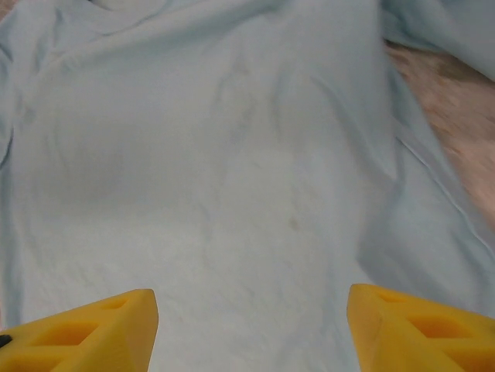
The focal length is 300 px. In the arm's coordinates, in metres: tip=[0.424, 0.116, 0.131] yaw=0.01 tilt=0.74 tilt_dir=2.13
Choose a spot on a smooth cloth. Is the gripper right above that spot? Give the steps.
Smooth cloth: pixel (233, 156)
Where the gripper would land: (327, 267)
Gap right in the image ≈ -0.066 m
Gap up in the image ≈ 0.082 m
Image right, in the arm's axes = (cos(yaw), sin(yaw)) = (cos(0.01), sin(0.01)) = (1.000, 0.010)
Image up, in the arm's axes = (-sin(yaw), cos(yaw)) = (-0.010, 1.000)
Move = gap right * image right + gap up * image up = -0.066 * (1.000, 0.010) + 0.082 * (-0.010, 1.000) = (-0.067, 0.081) m
New position = tip + move = (0.424, 0.116) + (-0.067, 0.081) = (0.357, 0.197) m
Distance to move = sqrt((-0.067)^2 + 0.081^2) = 0.105 m
Lined up (within 0.02 m)? 0.105 >= 0.02, so no
